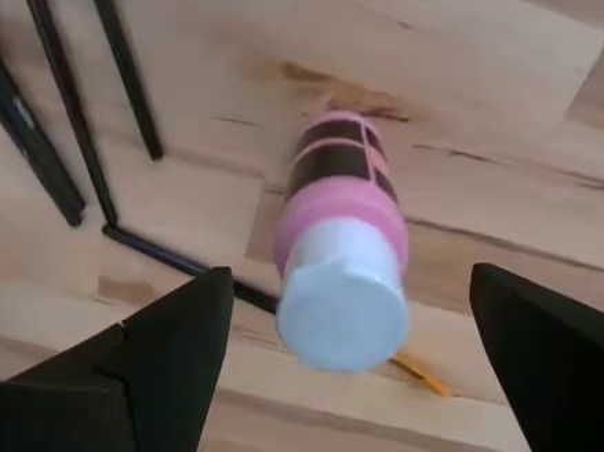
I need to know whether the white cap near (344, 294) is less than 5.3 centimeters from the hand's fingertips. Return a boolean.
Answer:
True
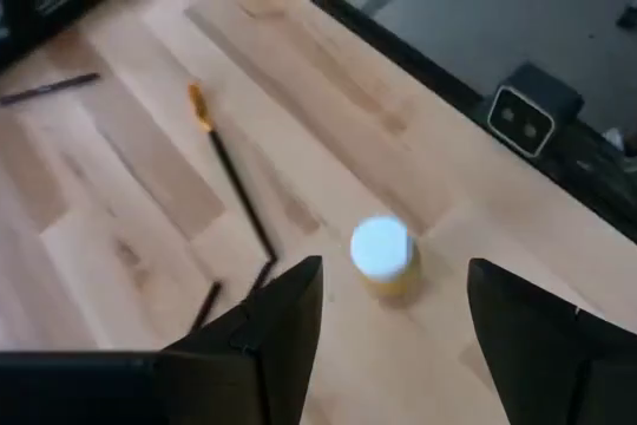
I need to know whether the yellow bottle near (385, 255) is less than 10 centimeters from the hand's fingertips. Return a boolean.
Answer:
True
